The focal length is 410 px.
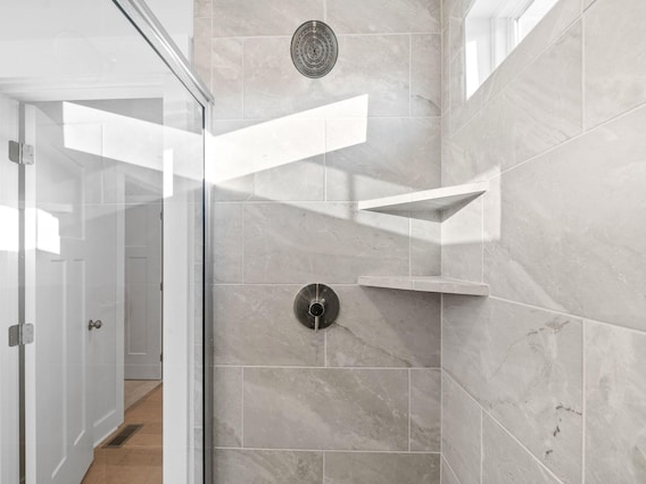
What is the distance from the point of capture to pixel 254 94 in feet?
4.75

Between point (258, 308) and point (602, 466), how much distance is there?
1.05 metres

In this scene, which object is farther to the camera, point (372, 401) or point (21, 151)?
point (372, 401)

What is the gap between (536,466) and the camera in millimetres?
800

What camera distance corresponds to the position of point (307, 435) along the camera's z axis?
1428mm

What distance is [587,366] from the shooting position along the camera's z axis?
25.7 inches

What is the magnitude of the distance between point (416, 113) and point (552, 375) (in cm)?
98

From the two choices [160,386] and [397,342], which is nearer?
[160,386]

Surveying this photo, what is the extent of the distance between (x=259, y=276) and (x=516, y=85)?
964mm

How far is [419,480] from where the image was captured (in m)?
1.42

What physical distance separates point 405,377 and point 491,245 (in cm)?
63

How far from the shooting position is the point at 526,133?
0.84 m

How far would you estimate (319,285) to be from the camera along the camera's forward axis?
4.69ft

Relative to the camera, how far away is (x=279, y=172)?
144 cm

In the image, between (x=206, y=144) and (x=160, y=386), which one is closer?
(x=160, y=386)

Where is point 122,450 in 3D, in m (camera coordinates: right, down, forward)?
(-0.44, 0.46, 0.91)

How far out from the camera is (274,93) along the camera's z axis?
4.74 feet

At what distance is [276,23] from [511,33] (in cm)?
77

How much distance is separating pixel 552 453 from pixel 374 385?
0.72 meters

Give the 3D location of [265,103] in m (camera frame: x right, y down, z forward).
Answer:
(-0.20, -0.48, 1.45)

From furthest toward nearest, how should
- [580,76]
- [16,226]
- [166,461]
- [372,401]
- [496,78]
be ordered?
[372,401]
[166,461]
[496,78]
[580,76]
[16,226]

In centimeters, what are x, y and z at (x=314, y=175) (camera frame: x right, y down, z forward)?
(-3, -23, 144)

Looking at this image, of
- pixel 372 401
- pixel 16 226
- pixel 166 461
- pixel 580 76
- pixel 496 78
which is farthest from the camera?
pixel 372 401
